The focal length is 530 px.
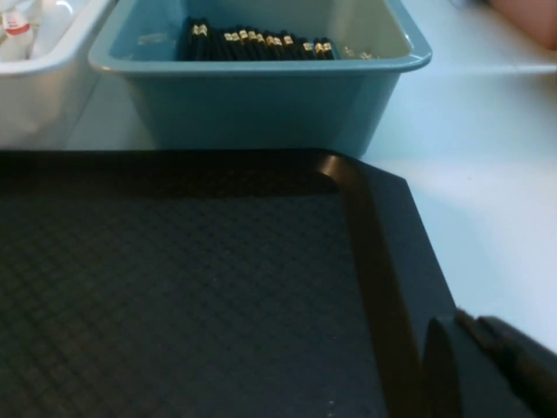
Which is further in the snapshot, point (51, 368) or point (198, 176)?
point (198, 176)

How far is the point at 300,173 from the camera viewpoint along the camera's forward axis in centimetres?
39.8

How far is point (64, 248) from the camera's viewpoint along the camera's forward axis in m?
0.332

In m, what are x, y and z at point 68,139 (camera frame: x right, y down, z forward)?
(-0.176, -0.058, 0.442)

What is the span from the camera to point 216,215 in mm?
361

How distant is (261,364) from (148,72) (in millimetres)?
200

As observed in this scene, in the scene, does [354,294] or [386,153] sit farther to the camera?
[386,153]

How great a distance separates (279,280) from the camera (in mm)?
312

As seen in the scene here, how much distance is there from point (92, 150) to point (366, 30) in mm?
282

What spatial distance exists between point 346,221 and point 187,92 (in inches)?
5.62

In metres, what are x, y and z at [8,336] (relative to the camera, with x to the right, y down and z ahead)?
(-0.142, 0.067, 0.276)

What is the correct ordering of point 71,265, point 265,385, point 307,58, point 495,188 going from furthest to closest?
1. point 307,58
2. point 495,188
3. point 71,265
4. point 265,385

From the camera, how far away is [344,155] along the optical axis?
1.298 feet

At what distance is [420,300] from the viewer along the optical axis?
0.877 ft

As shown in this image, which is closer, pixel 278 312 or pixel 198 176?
pixel 278 312

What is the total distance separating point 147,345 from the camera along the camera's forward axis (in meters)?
0.273

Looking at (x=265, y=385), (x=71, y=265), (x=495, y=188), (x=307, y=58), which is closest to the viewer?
(x=265, y=385)

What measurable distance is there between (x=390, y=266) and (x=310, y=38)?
39.7cm

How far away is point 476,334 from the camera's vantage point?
3.88 inches

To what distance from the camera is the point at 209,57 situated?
532mm

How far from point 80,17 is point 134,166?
12.6 cm

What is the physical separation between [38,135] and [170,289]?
0.635ft

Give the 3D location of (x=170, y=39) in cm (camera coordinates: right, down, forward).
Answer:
(-10.8, -17.0, 53.3)
